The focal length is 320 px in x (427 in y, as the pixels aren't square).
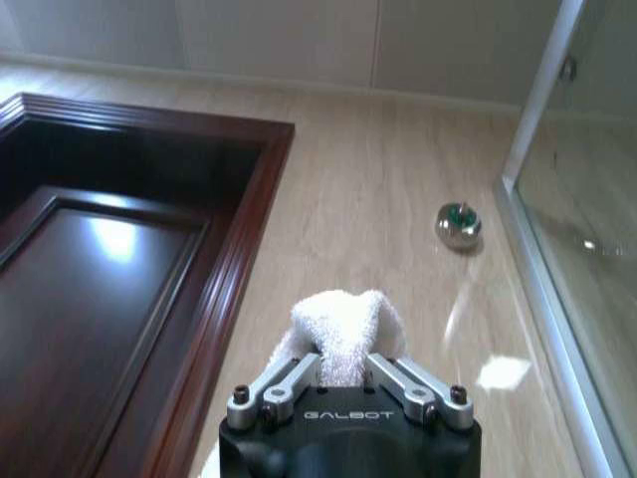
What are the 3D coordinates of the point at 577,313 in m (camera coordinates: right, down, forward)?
(0.417, 0.083, 0.524)

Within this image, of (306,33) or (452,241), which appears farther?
(306,33)

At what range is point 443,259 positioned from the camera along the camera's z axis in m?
0.653

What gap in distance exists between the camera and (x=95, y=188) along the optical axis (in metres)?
0.962

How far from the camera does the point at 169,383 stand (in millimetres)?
577

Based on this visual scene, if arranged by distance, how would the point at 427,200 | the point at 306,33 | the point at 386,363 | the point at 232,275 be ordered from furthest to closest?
the point at 306,33
the point at 427,200
the point at 232,275
the point at 386,363

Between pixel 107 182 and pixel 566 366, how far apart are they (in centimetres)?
113.2

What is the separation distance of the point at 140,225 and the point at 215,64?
19.60 inches

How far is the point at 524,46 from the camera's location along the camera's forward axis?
0.935 metres

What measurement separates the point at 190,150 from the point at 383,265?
1.931ft

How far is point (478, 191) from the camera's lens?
0.791 m

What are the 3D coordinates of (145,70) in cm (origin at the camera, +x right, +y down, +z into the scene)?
(-62.1, -46.2, 112.9)

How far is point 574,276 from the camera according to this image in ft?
1.810

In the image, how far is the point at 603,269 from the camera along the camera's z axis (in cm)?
51.0

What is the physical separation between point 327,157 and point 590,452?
2.174ft

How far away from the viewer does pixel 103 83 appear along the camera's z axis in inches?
42.55

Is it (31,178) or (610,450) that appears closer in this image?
(610,450)

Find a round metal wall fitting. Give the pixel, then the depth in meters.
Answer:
(458, 226), 0.684 meters
